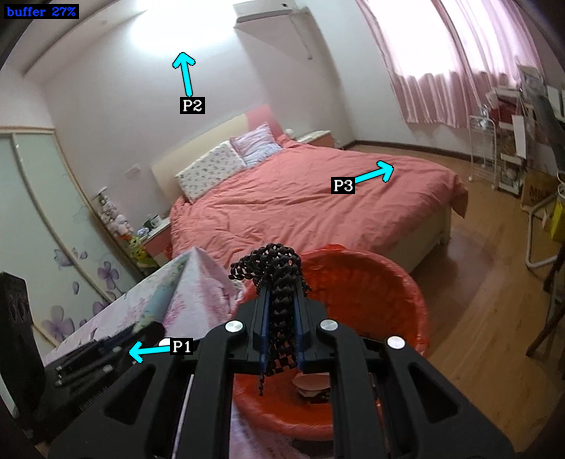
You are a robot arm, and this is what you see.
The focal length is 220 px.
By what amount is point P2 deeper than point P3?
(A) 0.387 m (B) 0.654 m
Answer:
B
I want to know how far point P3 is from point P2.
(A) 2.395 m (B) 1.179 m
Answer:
A
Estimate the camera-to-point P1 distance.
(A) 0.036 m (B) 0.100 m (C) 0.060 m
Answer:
B
